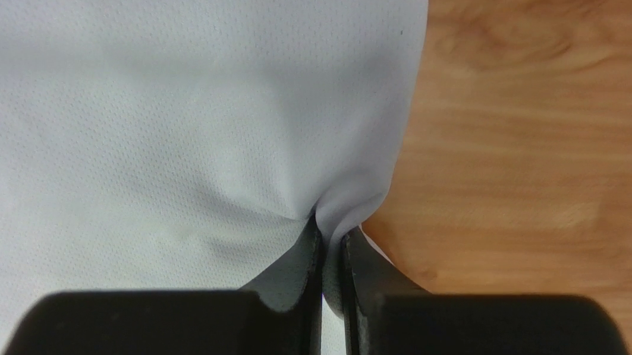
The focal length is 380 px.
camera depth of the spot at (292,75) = 0.13 m
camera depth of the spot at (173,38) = 0.12 m
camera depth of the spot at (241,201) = 0.15 m
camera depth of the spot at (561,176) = 0.15 m
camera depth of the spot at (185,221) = 0.15 m
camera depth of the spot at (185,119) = 0.14 m
